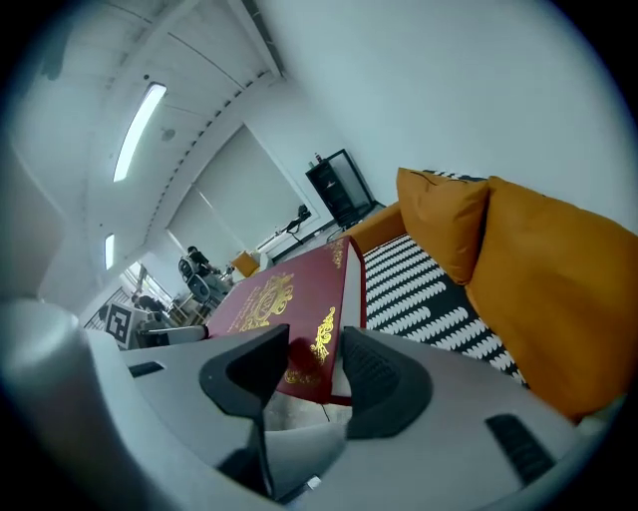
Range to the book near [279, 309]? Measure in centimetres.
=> 13.2 centimetres
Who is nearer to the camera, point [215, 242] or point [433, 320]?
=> Point [433, 320]
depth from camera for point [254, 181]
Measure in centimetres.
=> 256.3 centimetres
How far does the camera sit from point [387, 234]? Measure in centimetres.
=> 85.8 centimetres
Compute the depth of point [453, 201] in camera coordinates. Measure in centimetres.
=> 32.0 centimetres
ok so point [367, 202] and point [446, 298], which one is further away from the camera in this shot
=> Point [367, 202]
